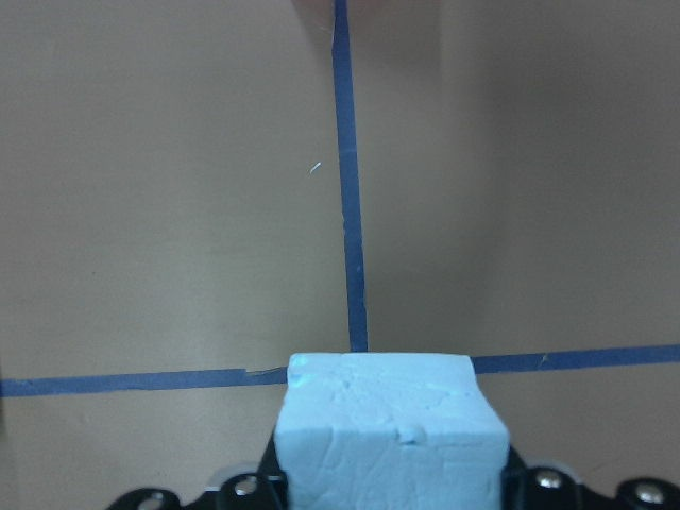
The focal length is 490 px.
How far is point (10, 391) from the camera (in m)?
0.280
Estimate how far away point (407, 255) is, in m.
0.267
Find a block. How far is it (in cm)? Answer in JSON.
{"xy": [380, 430], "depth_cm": 12.4}
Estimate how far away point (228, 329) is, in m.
0.274
